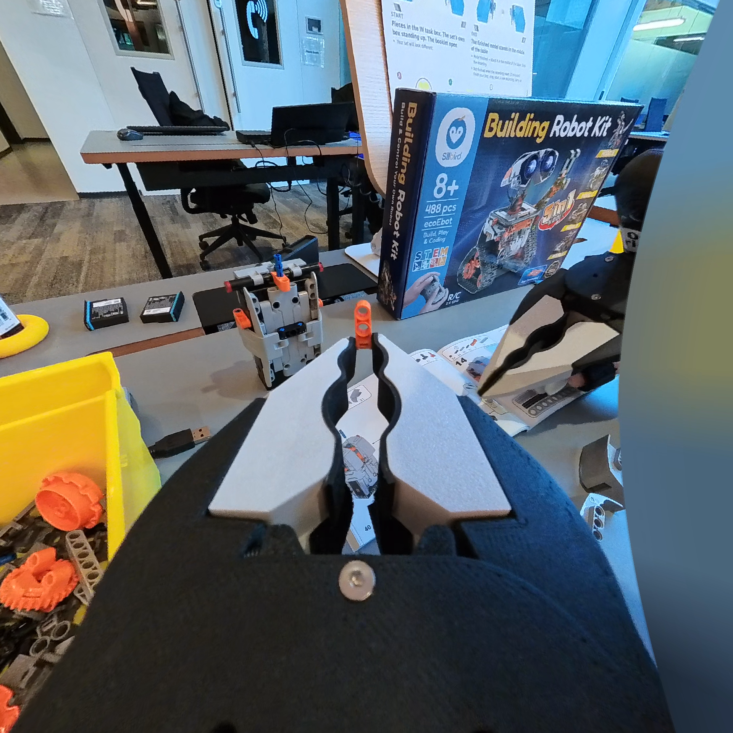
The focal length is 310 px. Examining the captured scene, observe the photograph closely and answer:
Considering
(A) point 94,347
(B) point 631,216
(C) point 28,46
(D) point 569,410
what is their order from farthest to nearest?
(C) point 28,46 → (A) point 94,347 → (D) point 569,410 → (B) point 631,216

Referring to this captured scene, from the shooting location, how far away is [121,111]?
9.985 feet

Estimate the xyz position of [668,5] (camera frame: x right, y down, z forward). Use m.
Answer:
(4.638, -5.547, 4.721)

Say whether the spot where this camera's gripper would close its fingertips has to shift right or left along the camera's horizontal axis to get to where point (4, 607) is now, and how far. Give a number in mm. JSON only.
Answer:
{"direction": "left", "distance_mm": 179}

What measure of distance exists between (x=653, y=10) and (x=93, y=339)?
27.683ft

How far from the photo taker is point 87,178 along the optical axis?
10.539 feet

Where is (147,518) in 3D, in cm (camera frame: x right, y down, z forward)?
(-4.5, 3.1, 6.3)

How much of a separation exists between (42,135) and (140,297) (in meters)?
6.892

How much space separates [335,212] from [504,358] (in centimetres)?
199.4

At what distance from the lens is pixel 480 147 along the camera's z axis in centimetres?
30.0

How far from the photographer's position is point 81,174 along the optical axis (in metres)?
3.174

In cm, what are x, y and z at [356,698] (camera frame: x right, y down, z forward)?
(-0.1, 4.2, 3.9)

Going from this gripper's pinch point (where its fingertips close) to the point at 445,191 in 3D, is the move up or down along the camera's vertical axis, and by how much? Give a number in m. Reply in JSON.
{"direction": "up", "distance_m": 0.163}

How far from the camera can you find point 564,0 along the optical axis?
410.4cm

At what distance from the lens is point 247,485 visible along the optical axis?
69 mm

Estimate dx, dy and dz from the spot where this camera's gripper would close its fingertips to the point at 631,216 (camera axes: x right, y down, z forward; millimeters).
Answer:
(177, -86, 52)

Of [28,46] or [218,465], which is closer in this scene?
[218,465]

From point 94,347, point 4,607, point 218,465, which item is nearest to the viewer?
point 218,465

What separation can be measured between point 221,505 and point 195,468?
0.014 m

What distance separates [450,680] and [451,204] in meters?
0.364

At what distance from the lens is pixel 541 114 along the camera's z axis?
0.309 m

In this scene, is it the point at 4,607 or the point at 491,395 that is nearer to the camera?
the point at 4,607

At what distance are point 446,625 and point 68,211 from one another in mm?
4367

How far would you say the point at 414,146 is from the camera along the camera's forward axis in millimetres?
280

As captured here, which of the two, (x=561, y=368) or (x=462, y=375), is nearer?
(x=561, y=368)

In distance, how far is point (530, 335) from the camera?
0.247 metres

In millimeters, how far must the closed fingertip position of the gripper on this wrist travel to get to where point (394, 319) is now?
259
